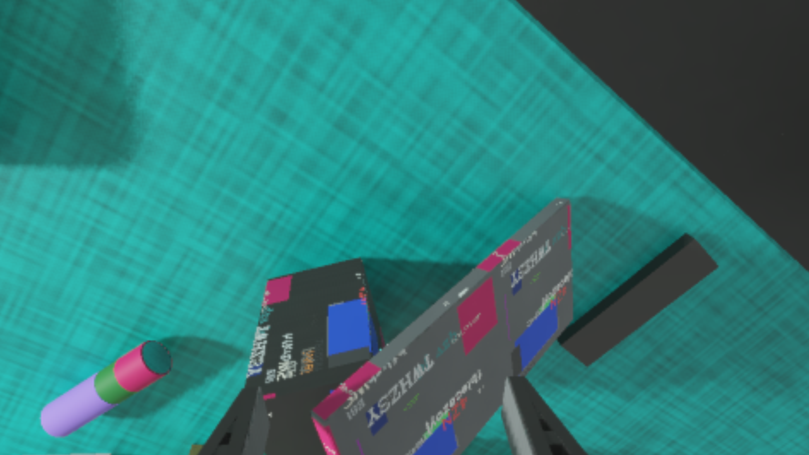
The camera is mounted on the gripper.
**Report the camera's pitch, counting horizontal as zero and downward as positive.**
62 deg

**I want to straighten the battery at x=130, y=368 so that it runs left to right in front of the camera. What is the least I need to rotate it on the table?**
32 deg

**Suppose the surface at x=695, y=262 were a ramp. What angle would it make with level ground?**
0 deg

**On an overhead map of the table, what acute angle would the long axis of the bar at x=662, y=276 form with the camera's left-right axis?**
46 deg

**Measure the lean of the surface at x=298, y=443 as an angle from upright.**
90 deg

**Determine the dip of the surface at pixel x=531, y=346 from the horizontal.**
39 deg

